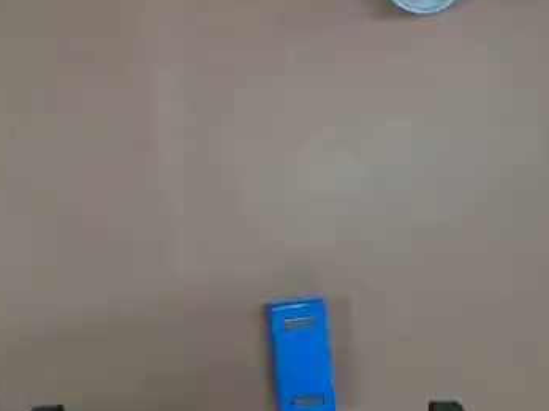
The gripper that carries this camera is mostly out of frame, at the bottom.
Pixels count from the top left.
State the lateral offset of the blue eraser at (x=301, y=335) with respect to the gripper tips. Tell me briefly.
From here, 2.0 centimeters to the right.
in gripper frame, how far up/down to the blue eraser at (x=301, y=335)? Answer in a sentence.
It's 12.5 centimeters down.
